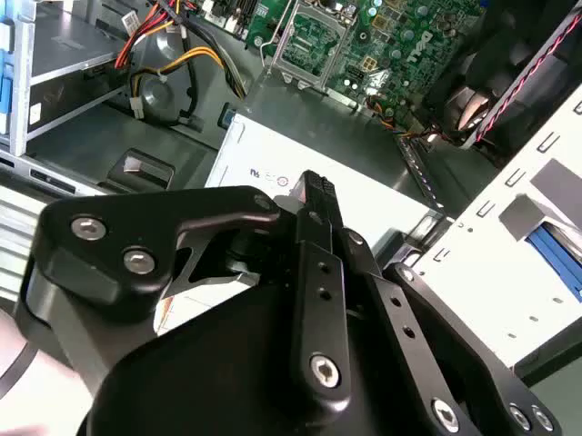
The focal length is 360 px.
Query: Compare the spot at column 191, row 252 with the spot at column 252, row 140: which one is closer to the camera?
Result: spot at column 191, row 252
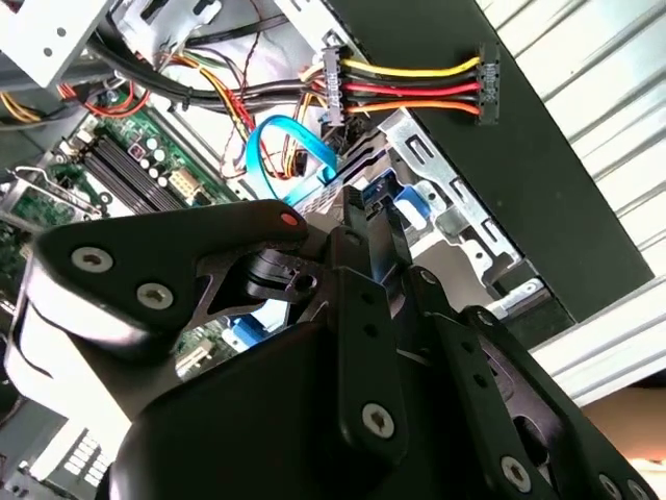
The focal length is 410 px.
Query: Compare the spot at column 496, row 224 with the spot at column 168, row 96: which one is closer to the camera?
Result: spot at column 496, row 224
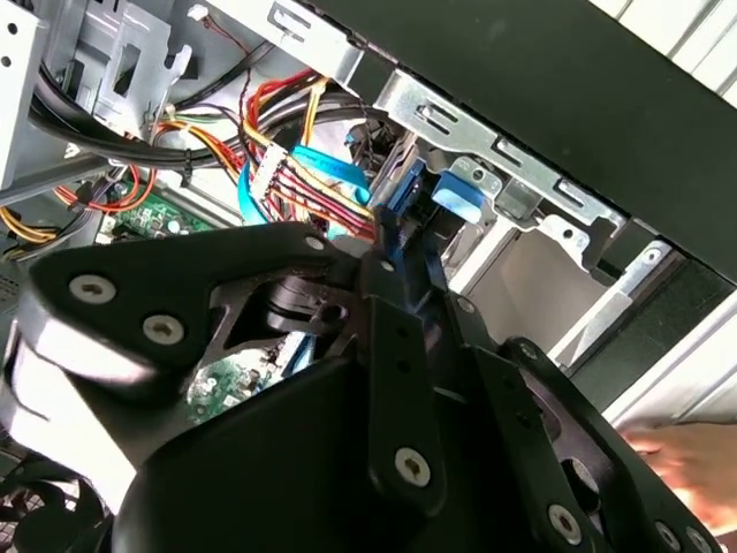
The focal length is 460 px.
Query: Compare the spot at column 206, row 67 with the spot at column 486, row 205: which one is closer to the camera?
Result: spot at column 486, row 205
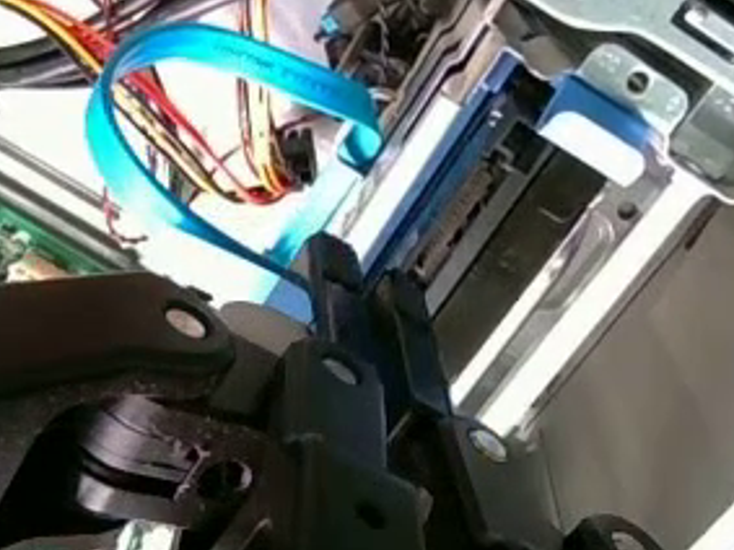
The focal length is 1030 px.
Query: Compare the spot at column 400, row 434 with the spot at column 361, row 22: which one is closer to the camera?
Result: spot at column 400, row 434
